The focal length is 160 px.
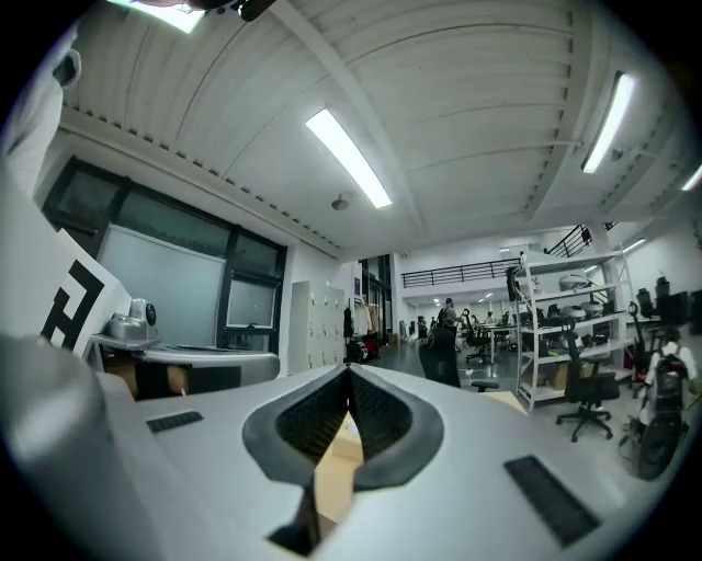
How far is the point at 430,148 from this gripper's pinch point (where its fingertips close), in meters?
1.986

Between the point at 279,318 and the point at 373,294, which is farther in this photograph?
the point at 373,294

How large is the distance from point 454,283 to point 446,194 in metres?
3.407

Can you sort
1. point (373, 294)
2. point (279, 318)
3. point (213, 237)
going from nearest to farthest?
point (213, 237) < point (279, 318) < point (373, 294)

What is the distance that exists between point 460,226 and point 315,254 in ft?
8.616

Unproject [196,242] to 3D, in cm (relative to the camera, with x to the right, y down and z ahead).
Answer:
(-201.0, -53.4, 172.3)

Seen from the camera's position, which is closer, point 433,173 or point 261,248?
point 433,173

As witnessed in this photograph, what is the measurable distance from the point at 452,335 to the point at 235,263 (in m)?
2.833

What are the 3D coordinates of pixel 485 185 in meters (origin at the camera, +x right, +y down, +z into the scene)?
(1.723, -1.229, 1.574)

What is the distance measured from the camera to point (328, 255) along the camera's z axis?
347.4 centimetres

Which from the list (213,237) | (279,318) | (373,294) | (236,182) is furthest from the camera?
(373,294)

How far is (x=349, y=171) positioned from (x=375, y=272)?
395.2 centimetres

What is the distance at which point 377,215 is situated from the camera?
2.436m

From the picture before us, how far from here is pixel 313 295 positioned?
92.56 inches

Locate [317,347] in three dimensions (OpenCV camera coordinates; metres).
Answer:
(-0.446, 0.933, 2.277)

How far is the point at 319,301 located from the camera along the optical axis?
2442 mm

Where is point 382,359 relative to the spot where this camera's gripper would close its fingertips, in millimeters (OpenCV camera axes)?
(809, 1795, 3635)

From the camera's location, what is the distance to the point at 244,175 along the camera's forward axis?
1605mm

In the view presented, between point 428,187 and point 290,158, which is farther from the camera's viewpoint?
point 428,187

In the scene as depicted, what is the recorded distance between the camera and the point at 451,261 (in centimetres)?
467.4

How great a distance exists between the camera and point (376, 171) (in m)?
1.630

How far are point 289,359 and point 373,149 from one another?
9.318 feet

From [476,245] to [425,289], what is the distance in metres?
2.109

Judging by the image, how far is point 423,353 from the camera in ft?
3.856

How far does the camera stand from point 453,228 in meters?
2.459

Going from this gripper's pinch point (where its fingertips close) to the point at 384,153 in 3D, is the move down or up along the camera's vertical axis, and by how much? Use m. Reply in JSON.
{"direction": "up", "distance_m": 1.191}

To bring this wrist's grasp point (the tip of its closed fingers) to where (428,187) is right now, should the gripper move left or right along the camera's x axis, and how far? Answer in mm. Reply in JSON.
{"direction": "right", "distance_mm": 1001}
